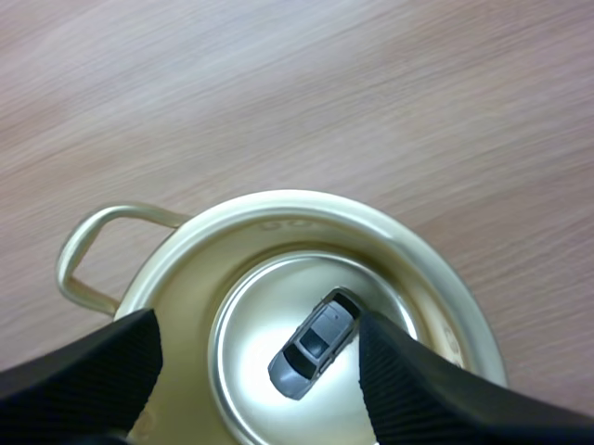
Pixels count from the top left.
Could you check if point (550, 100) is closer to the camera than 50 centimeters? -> Yep
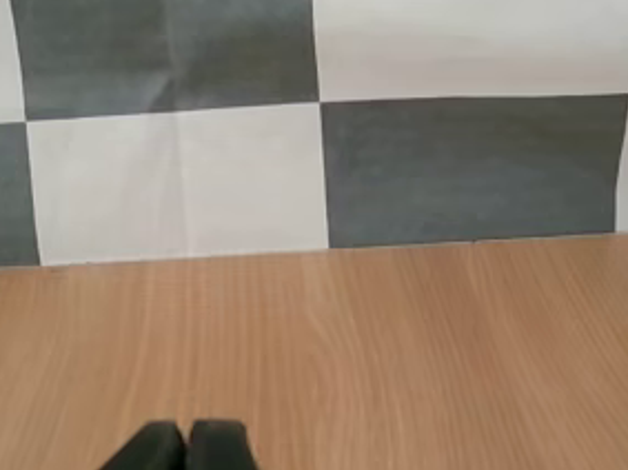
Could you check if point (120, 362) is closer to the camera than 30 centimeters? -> Nope
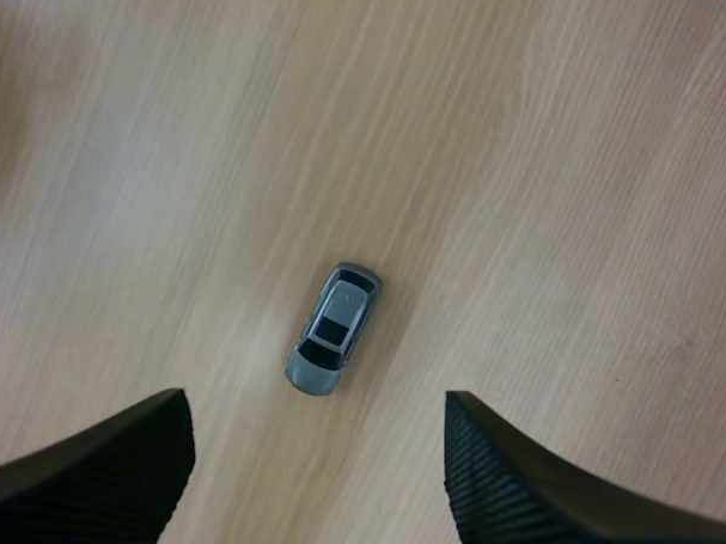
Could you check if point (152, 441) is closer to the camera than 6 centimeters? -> Nope
